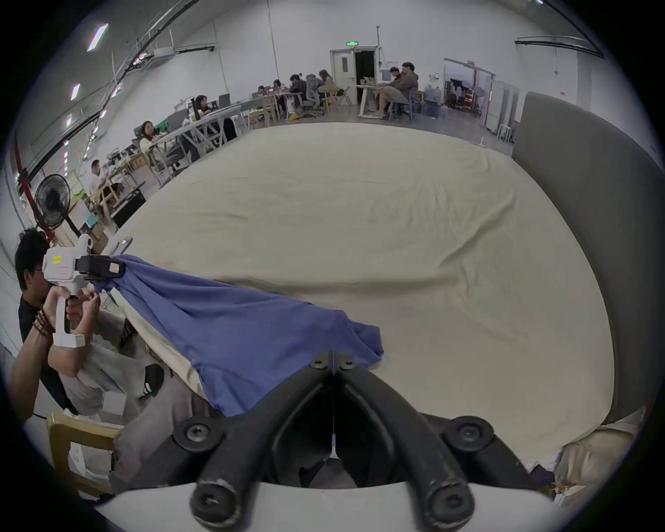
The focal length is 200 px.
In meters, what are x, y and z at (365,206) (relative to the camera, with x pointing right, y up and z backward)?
(0.077, 0.139, -0.442)

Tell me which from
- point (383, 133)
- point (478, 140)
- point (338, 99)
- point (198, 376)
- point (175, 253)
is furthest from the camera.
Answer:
point (338, 99)

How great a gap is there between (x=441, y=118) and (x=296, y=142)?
5696 mm

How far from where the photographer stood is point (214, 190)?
0.60m

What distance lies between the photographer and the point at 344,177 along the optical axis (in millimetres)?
544

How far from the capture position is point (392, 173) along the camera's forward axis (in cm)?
55.5

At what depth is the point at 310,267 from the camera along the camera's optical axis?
339mm

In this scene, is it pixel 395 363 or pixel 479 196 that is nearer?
pixel 395 363

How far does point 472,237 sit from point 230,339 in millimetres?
498

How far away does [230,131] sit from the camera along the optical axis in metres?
2.32

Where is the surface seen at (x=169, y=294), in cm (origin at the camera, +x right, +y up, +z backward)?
(-30.8, -5.4, -28.6)

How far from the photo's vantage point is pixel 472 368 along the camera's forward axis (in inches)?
8.07

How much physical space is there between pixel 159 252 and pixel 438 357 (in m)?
0.68

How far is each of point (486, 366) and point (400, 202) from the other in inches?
15.43

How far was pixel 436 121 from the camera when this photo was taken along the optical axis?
368.5 cm

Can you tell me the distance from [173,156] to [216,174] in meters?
2.13

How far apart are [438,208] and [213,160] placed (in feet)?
3.72

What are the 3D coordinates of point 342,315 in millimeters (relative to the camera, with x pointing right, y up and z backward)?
(13, -66, -256)

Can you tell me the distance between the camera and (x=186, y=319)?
264mm

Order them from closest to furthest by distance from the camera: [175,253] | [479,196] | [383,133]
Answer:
[175,253], [479,196], [383,133]

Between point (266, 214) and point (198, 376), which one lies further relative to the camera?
point (266, 214)

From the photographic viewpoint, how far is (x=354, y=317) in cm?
27.5

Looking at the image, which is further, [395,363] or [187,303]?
[187,303]
